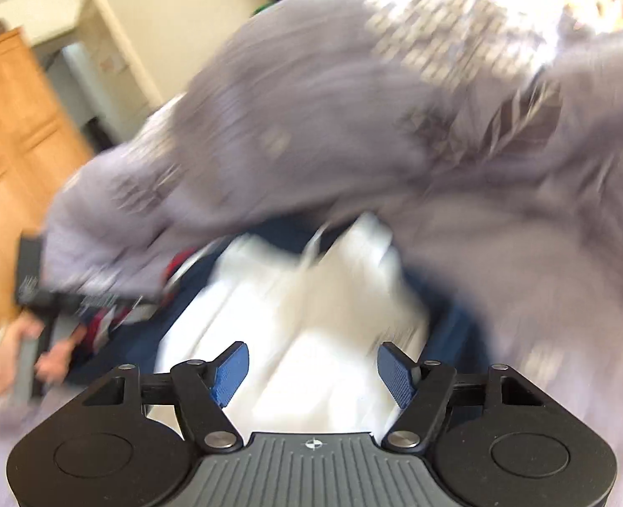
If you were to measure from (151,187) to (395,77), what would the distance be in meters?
0.415

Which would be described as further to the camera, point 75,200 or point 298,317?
point 75,200

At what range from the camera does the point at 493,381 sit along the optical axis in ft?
0.235

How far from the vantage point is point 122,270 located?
1.867ft

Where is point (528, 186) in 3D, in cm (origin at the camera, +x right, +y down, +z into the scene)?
(21.1, -6.8, 24.3)

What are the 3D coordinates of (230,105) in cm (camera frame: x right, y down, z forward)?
(-10.1, -18.6, 34.6)

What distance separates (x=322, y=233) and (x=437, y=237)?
0.137 m

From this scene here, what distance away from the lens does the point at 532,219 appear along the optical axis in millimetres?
253

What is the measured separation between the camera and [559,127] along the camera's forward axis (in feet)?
0.594

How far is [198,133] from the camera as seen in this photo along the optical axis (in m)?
0.394

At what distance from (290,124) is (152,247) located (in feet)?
1.156

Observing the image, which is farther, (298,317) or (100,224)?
(100,224)

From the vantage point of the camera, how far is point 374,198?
37.1 centimetres

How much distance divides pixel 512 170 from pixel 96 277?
2.388 ft

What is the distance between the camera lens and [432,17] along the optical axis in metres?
0.216

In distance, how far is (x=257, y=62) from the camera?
0.303m

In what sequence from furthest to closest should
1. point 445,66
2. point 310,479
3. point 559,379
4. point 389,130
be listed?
point 389,130 > point 445,66 > point 559,379 > point 310,479

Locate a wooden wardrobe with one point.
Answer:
(11, 153)
